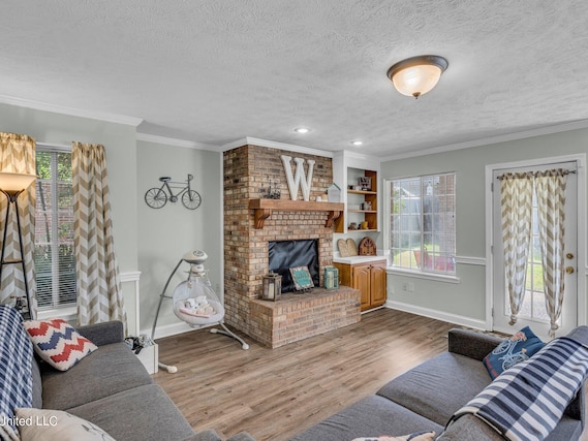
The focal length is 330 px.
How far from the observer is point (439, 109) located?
3.09 metres

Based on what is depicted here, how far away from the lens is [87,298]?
120 inches

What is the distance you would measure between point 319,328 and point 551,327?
2694mm

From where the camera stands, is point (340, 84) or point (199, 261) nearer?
point (340, 84)

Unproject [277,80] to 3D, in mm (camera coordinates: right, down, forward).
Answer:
(-121, -1039, 2418)

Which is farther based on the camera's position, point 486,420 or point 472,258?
point 472,258

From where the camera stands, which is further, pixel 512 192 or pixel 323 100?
pixel 512 192

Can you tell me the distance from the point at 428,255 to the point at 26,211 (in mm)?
4910

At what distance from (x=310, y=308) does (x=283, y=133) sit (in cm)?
220

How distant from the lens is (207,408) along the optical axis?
2.56 metres

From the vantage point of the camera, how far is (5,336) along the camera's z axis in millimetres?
1739

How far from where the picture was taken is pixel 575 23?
5.52 ft

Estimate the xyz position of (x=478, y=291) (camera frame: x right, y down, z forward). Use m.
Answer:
(2.50, 0.97, 4.39)

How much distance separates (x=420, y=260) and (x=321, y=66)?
3.82m

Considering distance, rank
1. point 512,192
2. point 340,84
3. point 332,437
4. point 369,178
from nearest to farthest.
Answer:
1. point 332,437
2. point 340,84
3. point 512,192
4. point 369,178

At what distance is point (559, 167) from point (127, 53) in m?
4.42

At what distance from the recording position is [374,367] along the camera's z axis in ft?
10.7

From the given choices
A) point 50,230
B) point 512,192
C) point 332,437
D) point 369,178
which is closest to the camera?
point 332,437

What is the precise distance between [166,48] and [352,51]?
1.12m

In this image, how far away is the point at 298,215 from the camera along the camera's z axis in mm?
4640

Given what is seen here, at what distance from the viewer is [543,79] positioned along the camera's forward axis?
7.79ft

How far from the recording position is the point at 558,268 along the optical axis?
370cm

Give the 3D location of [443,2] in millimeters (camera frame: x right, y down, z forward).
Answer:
(706, -1026, 1530)
